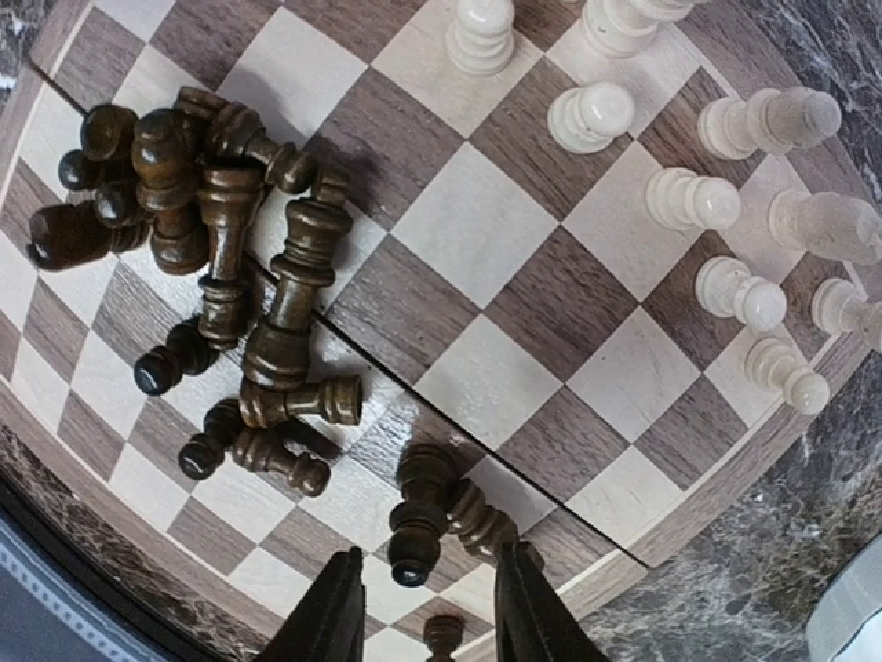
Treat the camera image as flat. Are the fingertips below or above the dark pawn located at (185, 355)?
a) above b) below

b

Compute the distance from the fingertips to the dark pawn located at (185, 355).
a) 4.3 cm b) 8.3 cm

b

